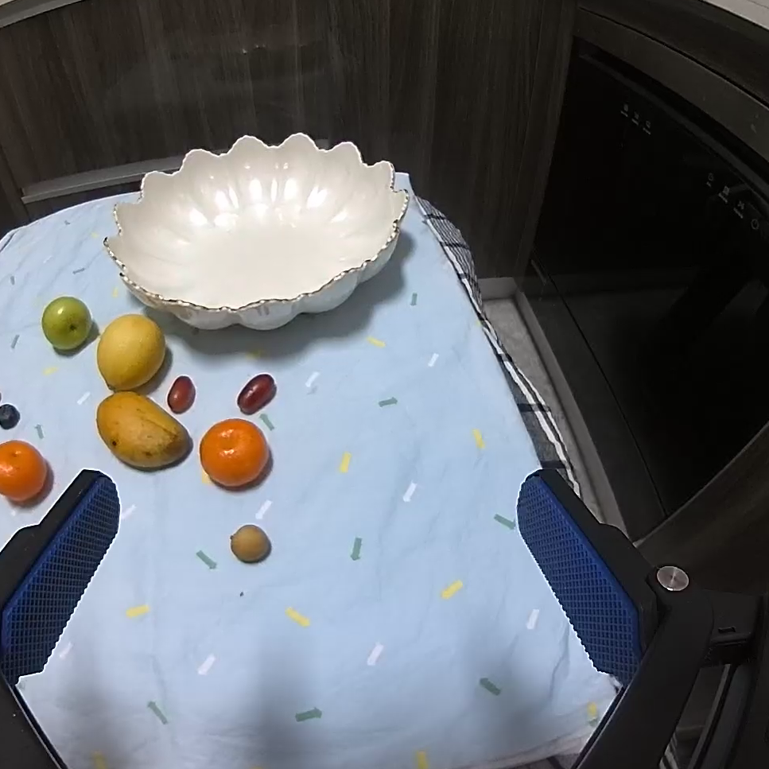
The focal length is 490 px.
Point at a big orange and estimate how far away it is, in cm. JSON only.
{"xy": [232, 448], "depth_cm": 30.7}
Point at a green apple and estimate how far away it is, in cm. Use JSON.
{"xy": [64, 323], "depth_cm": 39.7}
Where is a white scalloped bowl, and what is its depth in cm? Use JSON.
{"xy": [259, 237], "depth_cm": 51.0}
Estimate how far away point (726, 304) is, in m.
0.420
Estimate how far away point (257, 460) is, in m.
0.310
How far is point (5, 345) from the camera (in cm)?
42.1
